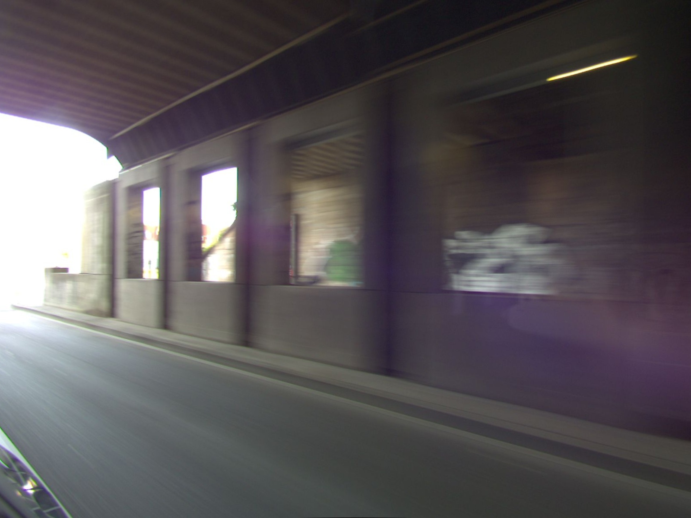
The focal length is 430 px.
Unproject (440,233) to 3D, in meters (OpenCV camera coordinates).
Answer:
(1.10, -0.29, 4.95)

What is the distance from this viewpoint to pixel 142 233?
1155cm

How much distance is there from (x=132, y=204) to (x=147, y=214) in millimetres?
424

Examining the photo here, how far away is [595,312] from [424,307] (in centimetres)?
182

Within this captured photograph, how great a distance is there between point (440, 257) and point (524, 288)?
0.97 metres

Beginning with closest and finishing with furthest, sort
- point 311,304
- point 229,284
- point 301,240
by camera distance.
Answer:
1. point 311,304
2. point 301,240
3. point 229,284

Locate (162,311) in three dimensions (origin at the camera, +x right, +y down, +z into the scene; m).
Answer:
(-4.11, 1.15, 9.84)

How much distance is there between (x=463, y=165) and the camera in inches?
204

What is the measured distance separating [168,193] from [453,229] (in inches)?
282

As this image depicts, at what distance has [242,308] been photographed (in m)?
7.73

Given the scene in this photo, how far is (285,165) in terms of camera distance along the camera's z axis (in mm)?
7119

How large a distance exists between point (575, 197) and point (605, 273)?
1765 millimetres

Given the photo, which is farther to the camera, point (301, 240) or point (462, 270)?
point (301, 240)

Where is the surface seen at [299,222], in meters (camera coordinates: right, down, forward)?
(-0.79, -0.61, 7.38)

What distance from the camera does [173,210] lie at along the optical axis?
9.65 meters

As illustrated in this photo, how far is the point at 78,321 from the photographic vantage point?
11888mm

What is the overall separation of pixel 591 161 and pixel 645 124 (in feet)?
21.9

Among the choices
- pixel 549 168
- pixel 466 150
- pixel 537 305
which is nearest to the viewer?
pixel 537 305

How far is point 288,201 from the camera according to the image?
7.15 metres

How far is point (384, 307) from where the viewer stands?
568 centimetres

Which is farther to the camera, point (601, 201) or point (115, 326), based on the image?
point (115, 326)

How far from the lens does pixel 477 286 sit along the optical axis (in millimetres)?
4839

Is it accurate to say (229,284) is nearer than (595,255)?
Yes
